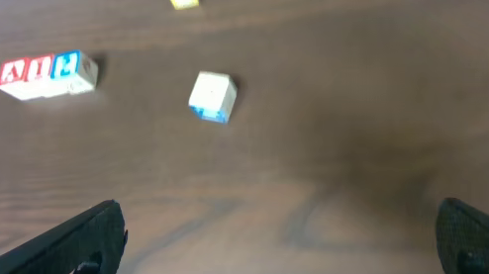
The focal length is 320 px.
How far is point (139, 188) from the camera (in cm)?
28.4
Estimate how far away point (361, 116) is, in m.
0.28
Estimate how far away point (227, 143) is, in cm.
29.0
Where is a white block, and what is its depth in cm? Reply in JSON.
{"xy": [213, 97], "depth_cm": 28.1}
